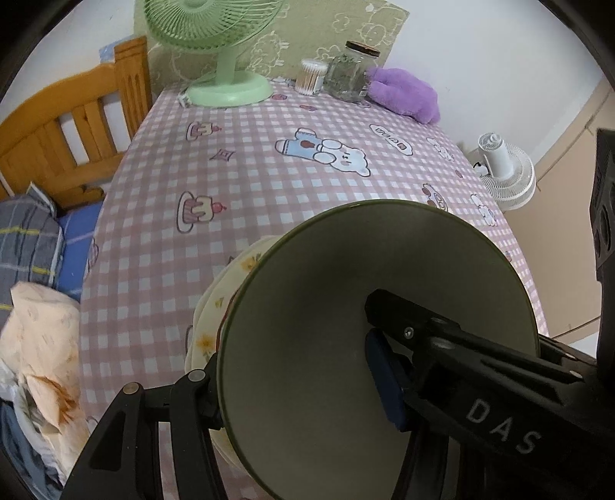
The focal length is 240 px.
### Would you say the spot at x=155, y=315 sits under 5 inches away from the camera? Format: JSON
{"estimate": false}

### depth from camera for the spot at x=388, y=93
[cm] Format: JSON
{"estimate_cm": 40.8}

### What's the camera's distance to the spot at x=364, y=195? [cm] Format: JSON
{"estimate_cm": 27.8}

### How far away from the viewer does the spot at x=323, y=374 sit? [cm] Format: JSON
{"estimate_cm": 10.5}

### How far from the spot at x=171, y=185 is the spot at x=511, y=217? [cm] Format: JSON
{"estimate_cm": 152.8}

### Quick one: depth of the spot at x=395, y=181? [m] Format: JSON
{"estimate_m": 0.311}

